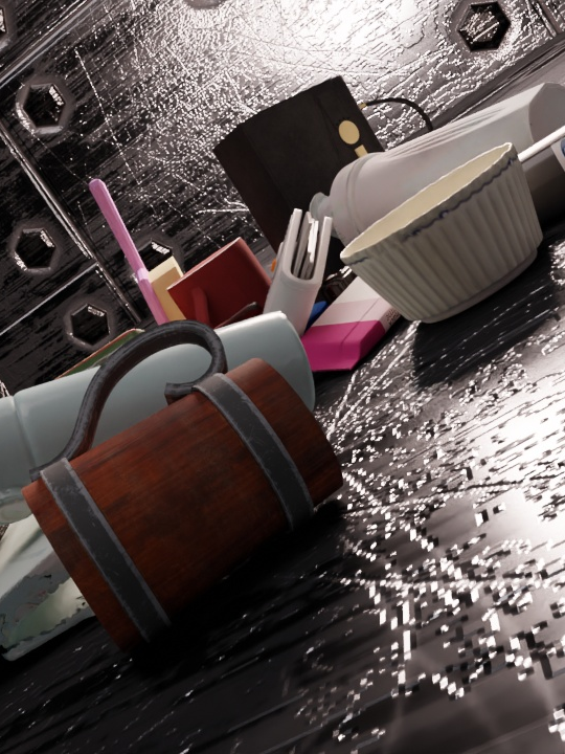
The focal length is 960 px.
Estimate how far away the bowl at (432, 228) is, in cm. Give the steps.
Edges: (344, 263), (517, 152)
Actual size ~ 12.1 cm
Apparent size = sqrt((517 - 344)**2 + (263 - 152)**2) = 206 px
Depth = focal length * actual size / apparent size = 960 * 12.1 / 206 = 56.4 cm
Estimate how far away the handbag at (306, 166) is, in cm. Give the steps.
Edges: (258, 228), (418, 104)
Actual size ~ 19.0 cm
Apparent size = sqrt((418 - 258)**2 + (228 - 104)**2) = 202 px
Depth = focal length * actual size / apparent size = 960 * 19.0 / 202 = 90.3 cm
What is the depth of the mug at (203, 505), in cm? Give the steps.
Edges: (58, 558), (286, 379)
Actual size ~ 12.3 cm
Apparent size = sqrt((286 - 58)**2 + (558 - 379)**2) = 290 px
Depth = focal length * actual size / apparent size = 960 * 12.3 / 290 = 40.7 cm
